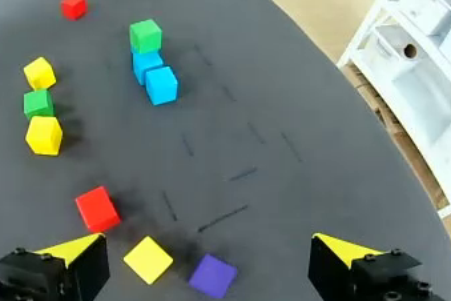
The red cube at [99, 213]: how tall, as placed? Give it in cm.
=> 2.9 cm
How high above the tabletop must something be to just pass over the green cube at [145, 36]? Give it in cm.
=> 5.8 cm
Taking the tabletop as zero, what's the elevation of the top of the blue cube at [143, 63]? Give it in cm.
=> 2.9 cm
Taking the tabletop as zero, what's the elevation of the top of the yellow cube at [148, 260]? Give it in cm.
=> 3.0 cm
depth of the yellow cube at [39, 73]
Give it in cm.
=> 28.8 cm
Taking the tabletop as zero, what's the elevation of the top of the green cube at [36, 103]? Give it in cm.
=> 2.9 cm
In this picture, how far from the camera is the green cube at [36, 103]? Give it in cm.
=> 26.7 cm
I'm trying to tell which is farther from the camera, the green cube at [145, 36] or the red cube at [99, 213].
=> The green cube
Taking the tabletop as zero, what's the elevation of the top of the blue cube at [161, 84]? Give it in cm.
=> 2.9 cm
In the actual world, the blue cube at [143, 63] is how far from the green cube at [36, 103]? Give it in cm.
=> 13.7 cm
